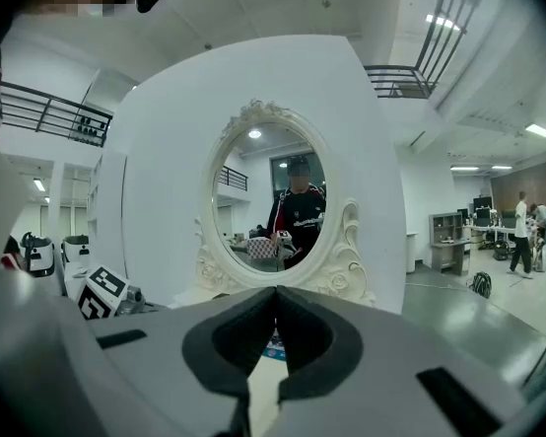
how far is the spot at pixel (234,290) from the spot at pixel (239,167) in real life
Options: 6.4 inches | 11.2 inches | 19.6 inches | 3.6 inches
19.6 inches
Estimate the distance from the camera to the spot at pixel (346,98).
Options: 60.4 inches | 116.6 inches | 31.3 inches | 16.2 inches
16.2 inches
Is the spot at pixel (270,79) nearer the camera than the spot at pixel (385,197) is?
Options: Yes | No
No
Compute the depth of the spot at pixel (177,250) in camera coordinates.
Options: 6.8 inches | 13.4 inches | 50.8 inches | 26.1 inches
26.1 inches
So how far away from us is the spot at pixel (296,109) in this picture?
Options: 18.2 inches | 28.9 inches
18.2 inches
Depth to the spot at pixel (239,167), please.
Options: 38.3 inches | 14.3 inches | 62.8 inches | 23.4 inches
23.4 inches
distance camera the spot at pixel (234,290)
Options: 32.7 inches | 50.5 inches | 21.2 inches
21.2 inches
What's the straight distance from the spot at pixel (346,98) over to the spot at pixel (296,109)?
Options: 7.5 inches | 12.2 inches
7.5 inches
